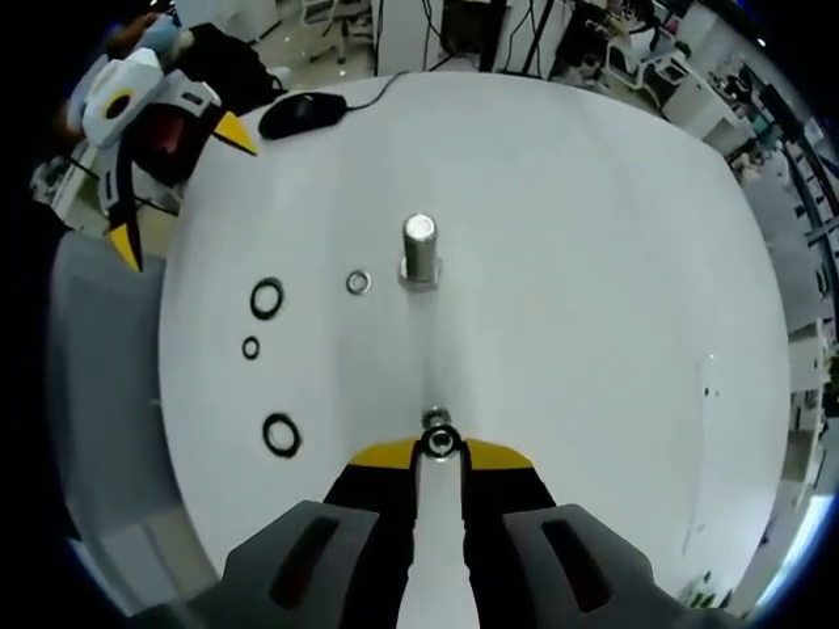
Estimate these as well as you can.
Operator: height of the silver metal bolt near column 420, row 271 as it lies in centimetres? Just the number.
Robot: 6.7
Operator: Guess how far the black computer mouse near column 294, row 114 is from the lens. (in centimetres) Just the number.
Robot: 22.0
